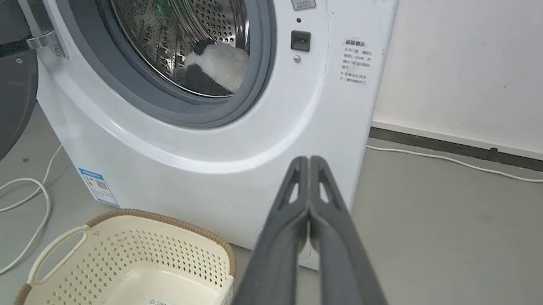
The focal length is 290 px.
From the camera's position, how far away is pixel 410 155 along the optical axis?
88.5cm

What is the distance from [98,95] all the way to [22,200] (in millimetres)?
509

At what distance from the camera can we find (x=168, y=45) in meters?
0.59

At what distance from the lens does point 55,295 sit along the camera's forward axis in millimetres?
504

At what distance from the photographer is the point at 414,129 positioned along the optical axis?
87.9cm

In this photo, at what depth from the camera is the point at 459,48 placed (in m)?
0.70

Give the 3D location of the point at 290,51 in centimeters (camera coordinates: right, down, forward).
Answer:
(2.2, -12.2, 34.5)

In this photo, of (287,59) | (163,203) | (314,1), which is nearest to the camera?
(314,1)

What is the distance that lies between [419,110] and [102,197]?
35.22 inches

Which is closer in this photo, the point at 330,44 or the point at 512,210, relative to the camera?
the point at 330,44

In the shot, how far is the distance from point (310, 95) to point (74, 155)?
0.56m

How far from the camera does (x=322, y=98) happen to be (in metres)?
0.34

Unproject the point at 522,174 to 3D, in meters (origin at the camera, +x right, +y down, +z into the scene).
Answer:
(0.750, 0.067, 0.781)

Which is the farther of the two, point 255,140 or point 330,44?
point 255,140

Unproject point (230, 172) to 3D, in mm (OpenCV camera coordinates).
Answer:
(-68, 33, 492)

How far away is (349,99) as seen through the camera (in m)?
0.33

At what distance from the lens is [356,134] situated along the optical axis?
1.161 ft

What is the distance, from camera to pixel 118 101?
1.727ft

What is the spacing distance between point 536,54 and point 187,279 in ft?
3.19

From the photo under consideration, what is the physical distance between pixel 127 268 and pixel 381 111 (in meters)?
0.79

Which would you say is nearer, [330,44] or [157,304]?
[330,44]

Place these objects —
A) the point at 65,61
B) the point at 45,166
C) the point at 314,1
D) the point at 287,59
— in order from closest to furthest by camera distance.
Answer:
the point at 314,1, the point at 287,59, the point at 65,61, the point at 45,166

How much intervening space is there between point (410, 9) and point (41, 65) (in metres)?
0.80
